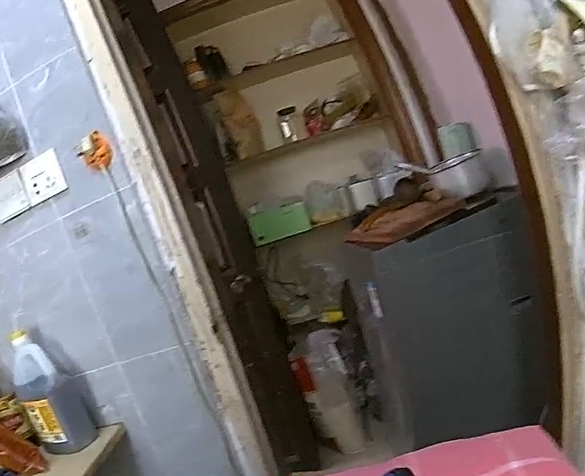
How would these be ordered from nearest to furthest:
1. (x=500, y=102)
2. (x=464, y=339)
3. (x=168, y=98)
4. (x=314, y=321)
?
(x=500, y=102)
(x=464, y=339)
(x=168, y=98)
(x=314, y=321)

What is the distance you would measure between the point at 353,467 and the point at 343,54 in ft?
5.97

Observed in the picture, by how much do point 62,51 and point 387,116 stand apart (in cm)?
153.3

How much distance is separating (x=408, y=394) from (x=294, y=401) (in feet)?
1.88

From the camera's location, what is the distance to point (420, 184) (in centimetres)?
143.9

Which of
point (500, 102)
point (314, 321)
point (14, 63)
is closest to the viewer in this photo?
point (14, 63)

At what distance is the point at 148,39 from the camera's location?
4.947ft

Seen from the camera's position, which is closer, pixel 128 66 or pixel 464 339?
pixel 128 66

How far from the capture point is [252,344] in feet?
5.08

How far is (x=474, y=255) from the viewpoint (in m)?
1.12

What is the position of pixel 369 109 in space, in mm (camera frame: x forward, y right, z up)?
(2025, 372, 603)

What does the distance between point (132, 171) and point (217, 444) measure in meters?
0.53

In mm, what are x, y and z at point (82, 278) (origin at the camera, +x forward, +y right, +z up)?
(756, -380, -64)

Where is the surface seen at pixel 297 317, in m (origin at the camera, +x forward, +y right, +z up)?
(2.049, 0.027, -0.361)

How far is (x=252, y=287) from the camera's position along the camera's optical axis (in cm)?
155.3

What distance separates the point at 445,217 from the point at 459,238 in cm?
6.9

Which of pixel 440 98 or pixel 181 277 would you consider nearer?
pixel 181 277

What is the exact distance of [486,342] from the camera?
3.725ft

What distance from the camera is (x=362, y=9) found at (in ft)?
6.09

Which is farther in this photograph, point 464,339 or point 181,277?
point 464,339

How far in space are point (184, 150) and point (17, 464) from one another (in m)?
1.16

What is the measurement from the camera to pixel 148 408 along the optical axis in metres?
0.78

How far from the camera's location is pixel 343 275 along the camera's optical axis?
1974 mm
